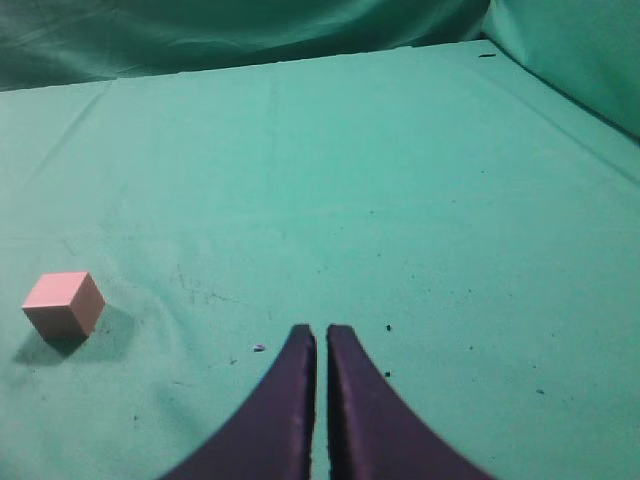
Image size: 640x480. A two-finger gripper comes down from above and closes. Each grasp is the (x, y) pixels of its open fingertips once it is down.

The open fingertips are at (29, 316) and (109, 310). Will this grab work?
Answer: Yes

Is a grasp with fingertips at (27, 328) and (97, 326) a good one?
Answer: Yes

